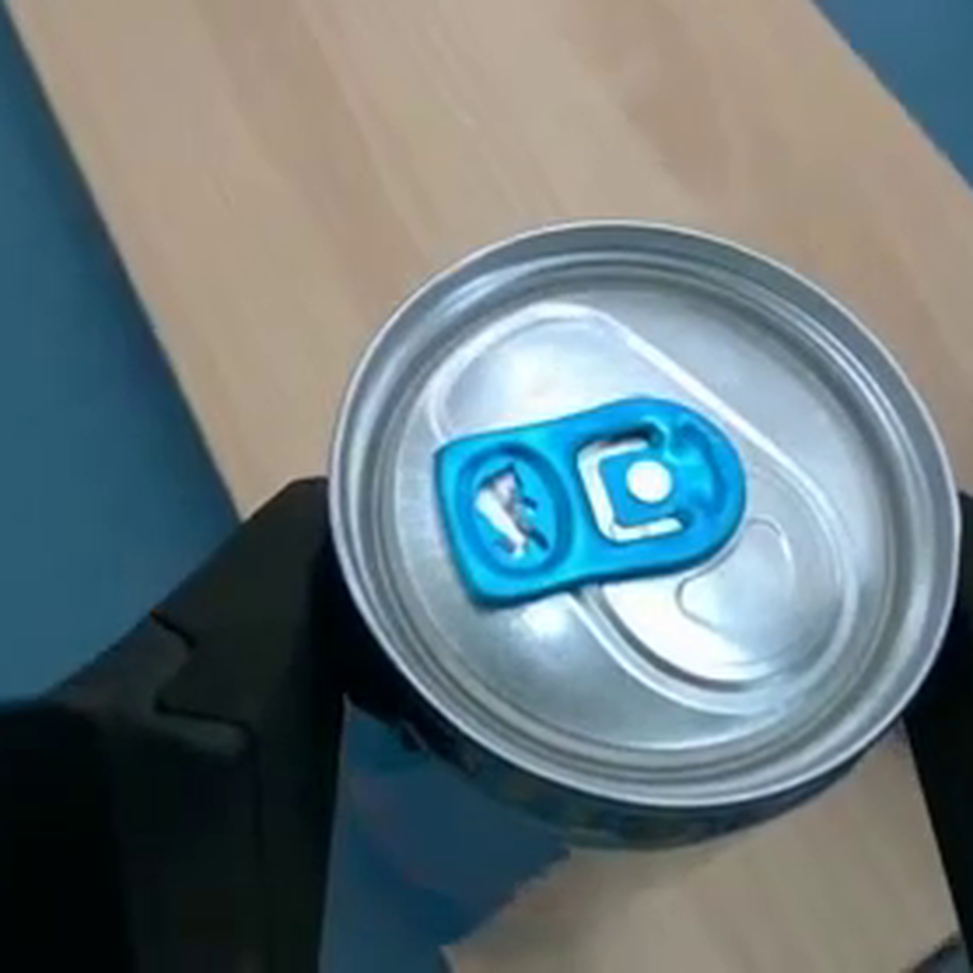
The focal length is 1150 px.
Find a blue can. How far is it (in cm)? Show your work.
Pixel: (642, 572)
Endpoints: (528, 234), (769, 817)
Size in the image = sqrt((769 - 528)^2 + (817 - 234)^2) = 631 px
True size ≈ 5.4 cm
Distance from the camera = focal length * true size / size in the image = 1150 * 5.4 / 631 = 9.8 cm
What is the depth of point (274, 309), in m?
0.244
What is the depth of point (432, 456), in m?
0.099
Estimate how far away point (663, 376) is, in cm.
10.6
